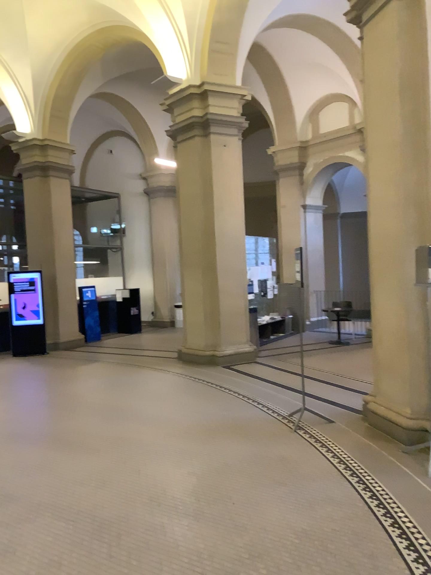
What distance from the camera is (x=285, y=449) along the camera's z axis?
4.17 m

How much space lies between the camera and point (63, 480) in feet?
12.2

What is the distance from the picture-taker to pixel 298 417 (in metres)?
4.94

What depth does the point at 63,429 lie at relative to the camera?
4.91 m

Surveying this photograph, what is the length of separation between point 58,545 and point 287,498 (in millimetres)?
1510

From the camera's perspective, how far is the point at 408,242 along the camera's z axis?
13.9 feet

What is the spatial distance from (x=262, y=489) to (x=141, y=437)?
1536 mm

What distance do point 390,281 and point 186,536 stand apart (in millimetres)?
2823

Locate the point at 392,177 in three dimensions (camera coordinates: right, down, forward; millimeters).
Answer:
(1609, -936, 4312)

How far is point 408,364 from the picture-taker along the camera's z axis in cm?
426

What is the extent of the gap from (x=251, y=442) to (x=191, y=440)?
57 centimetres

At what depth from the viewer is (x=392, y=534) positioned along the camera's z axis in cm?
282

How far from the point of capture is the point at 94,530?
3010 millimetres

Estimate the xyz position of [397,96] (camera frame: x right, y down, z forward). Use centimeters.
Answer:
(162, -163, 422)

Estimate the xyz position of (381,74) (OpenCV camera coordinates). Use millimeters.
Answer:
(1546, -1915, 4422)

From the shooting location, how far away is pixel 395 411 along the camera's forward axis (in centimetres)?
441
